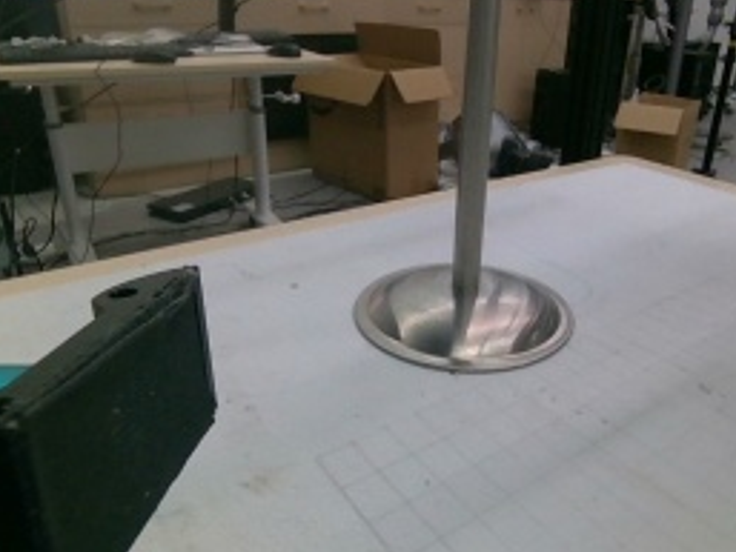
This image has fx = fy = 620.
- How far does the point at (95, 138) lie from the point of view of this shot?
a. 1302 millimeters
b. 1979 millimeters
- b. 1979 millimeters
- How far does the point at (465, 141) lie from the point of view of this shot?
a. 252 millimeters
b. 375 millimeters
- b. 375 millimeters
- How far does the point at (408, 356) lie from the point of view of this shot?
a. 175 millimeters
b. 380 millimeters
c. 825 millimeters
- b. 380 millimeters
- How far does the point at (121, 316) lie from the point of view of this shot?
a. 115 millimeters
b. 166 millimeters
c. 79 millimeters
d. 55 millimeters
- c. 79 millimeters
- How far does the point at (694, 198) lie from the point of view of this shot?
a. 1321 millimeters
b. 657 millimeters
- b. 657 millimeters
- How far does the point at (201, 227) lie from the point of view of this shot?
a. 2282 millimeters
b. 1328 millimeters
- a. 2282 millimeters
